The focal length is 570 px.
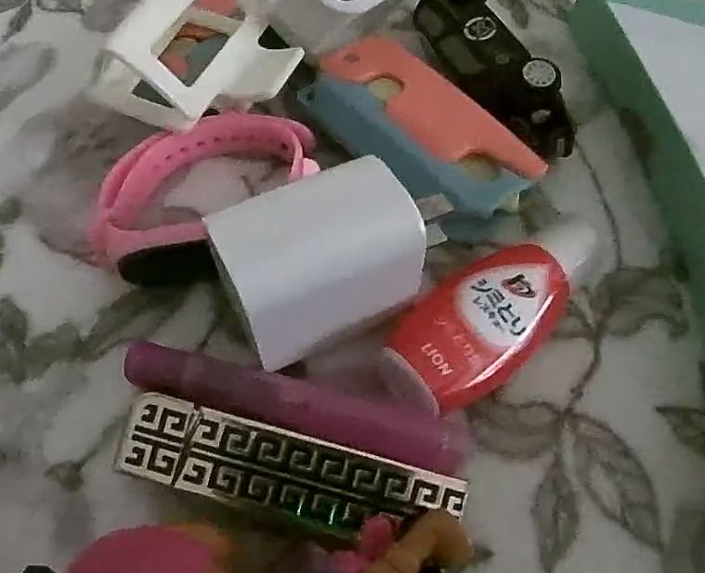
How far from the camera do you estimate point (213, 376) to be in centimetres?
12.5

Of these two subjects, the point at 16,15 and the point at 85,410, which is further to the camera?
the point at 16,15

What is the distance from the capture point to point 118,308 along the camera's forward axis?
0.150 m

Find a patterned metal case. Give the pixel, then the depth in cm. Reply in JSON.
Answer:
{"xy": [285, 462], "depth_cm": 11.9}

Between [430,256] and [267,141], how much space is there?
5.8 centimetres

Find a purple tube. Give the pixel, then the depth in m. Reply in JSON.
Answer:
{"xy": [285, 398], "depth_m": 0.124}

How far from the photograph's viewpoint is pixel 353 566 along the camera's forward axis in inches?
4.04

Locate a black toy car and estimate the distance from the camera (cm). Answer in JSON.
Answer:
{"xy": [499, 49], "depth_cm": 16.4}

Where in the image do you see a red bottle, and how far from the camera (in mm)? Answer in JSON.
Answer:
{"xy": [491, 319], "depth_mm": 134}

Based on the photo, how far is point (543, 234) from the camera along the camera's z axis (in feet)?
0.498

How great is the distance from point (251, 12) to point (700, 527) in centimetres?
20.0

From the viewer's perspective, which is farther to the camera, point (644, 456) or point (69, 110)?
point (69, 110)

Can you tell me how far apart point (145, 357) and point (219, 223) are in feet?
0.122

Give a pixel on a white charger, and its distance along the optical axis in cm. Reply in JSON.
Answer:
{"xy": [313, 263], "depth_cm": 11.5}

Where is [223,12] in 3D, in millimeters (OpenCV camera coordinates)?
(-39, -99, 183)

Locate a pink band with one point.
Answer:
(175,180)

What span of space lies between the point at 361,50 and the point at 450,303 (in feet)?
0.287

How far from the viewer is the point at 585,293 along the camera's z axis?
6.37 inches

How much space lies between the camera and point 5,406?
0.444 feet

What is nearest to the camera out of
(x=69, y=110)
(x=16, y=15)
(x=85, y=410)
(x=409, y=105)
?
(x=85, y=410)

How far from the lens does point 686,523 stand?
5.26 inches

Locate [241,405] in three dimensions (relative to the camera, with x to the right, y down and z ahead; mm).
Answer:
(-25, 26, 124)

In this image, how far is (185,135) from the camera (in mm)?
162
